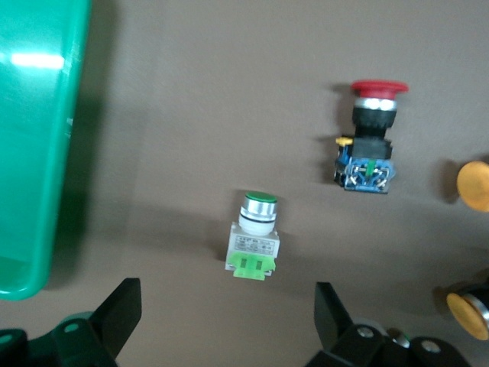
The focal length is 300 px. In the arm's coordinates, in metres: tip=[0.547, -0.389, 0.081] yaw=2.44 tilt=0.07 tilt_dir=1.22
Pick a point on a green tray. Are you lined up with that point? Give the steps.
Green tray: pixel (43, 32)
Spot straight below the gripper: (231, 257)
Gap right in the image: about -0.131 m
Gap up in the image: about 0.166 m
Image right, in the arm's axes = (cos(yaw), sin(yaw)) = (cos(2.44), sin(2.44)) = (-0.764, 0.645)
Image up, in the arm's axes = (-sin(yaw), cos(yaw)) = (-0.645, -0.764)
Move = gap right * image right + gap up * image up = -0.131 * (-0.764, 0.645) + 0.166 * (-0.645, -0.764) = (-0.007, -0.211) m
Goal = tip + move = (0.547, -0.389) + (-0.007, -0.211) = (0.540, -0.600) m
Distance to move = sqrt((-0.007)^2 + (-0.211)^2) = 0.211 m
Lined up (within 0.02 m)? 0.211 >= 0.02, so no
